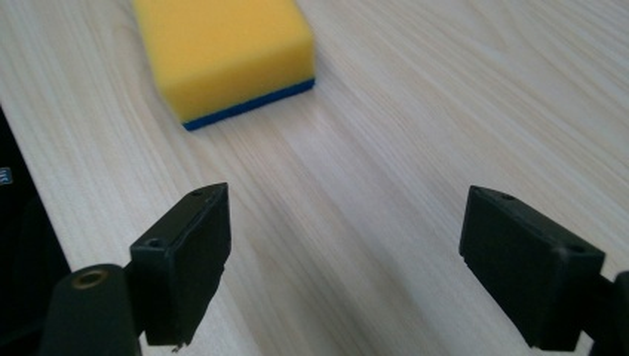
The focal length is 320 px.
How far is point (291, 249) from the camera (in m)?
0.137
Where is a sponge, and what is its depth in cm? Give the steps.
Location: (223, 51)
Edge pixels: (151, 68), (306, 22)
Size in the image = sqrt((306 - 151)**2 + (68 - 22)**2) = 162 px
True size ~ 6.8 cm
Distance from the camera = focal length * true size / size in the image = 320 * 6.8 / 162 = 13.4 cm
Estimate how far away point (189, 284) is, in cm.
6.9
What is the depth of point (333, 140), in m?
0.156
